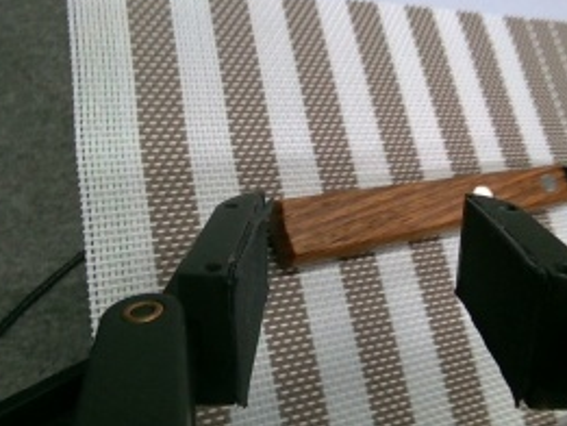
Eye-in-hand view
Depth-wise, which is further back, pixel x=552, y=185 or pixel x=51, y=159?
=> Pixel x=51, y=159.
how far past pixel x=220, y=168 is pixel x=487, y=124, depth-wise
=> About 3.1 centimeters.
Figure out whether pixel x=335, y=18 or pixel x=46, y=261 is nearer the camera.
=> Pixel x=335, y=18.
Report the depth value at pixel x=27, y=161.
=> About 78.2 centimeters.
